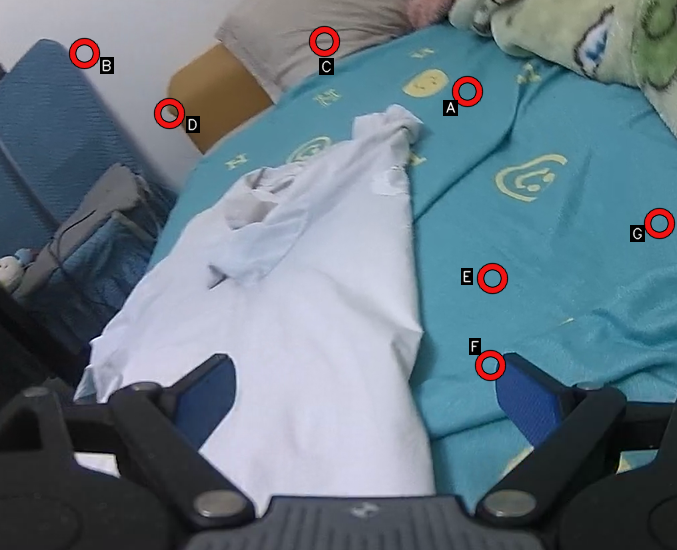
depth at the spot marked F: 29.3 cm
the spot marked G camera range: 30.5 cm
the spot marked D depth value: 129.0 cm
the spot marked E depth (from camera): 36.4 cm
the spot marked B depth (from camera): 118.1 cm
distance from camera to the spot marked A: 61.8 cm
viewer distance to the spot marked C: 95.1 cm
